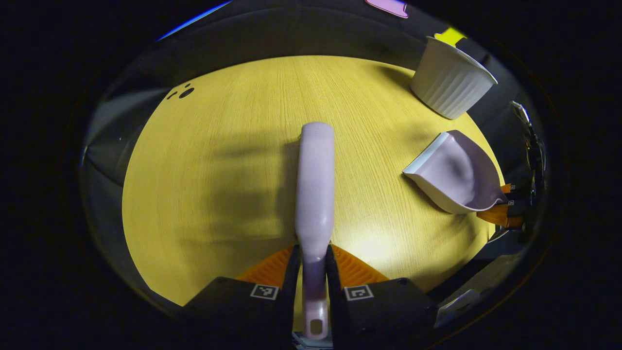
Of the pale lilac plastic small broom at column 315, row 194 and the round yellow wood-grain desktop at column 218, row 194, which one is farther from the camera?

the round yellow wood-grain desktop

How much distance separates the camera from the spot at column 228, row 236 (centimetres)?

about 15.9cm

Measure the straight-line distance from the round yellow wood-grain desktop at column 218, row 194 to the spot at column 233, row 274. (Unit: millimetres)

about 121mm

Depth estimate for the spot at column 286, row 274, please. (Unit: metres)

about 0.082m

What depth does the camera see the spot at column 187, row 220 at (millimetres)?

about 162mm

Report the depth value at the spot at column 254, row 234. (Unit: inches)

about 6.4in

